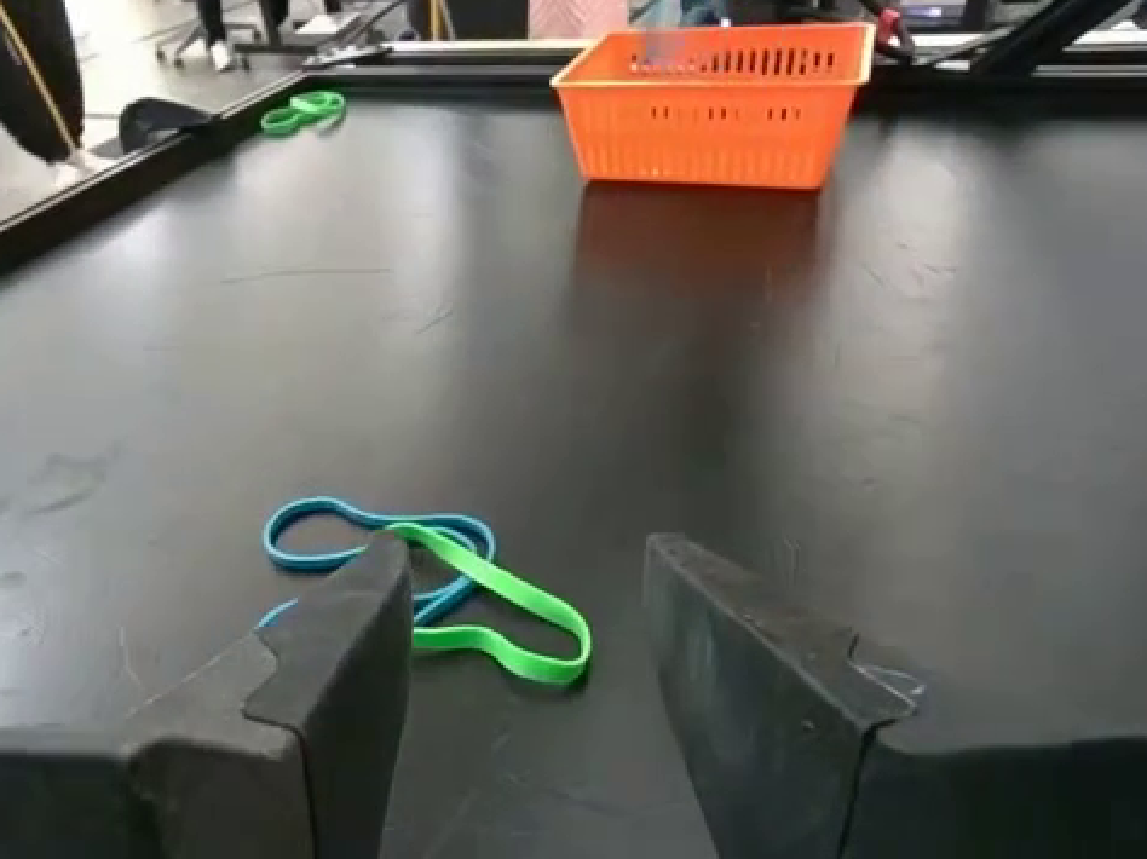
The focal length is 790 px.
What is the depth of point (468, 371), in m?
0.31
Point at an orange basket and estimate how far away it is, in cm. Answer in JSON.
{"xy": [702, 105], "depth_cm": 37.9}
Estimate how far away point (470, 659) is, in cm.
20.4
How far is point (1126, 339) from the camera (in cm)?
27.0
